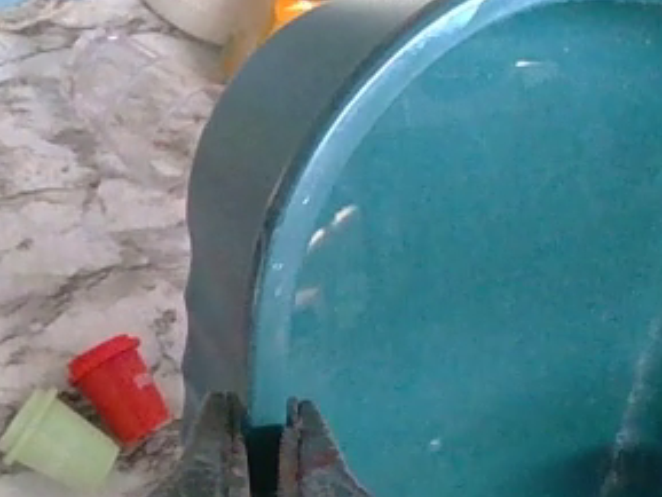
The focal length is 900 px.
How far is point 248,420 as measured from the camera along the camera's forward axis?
0.404 feet

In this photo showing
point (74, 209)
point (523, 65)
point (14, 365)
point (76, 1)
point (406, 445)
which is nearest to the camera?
point (523, 65)

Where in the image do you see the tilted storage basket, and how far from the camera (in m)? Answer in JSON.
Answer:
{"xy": [628, 282], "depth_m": 0.228}

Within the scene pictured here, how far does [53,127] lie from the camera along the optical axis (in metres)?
0.469

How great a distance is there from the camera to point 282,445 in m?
0.118

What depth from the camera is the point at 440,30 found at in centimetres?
12.1

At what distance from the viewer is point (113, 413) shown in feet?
1.234

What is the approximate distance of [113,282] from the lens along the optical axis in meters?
0.433

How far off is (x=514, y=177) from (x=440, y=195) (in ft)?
0.061

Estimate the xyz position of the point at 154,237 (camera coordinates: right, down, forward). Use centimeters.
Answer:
(-9.0, -0.6, 45.5)

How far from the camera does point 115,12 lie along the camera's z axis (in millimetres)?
527

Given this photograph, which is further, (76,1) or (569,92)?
(76,1)

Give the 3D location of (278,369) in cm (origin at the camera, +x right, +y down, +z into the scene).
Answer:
(-0.7, 1.7, 12.3)

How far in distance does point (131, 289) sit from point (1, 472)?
0.359ft

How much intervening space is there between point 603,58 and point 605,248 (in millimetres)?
47

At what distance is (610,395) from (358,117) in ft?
0.494

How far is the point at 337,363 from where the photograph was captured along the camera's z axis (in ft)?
0.649

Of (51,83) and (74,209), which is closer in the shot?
(74,209)
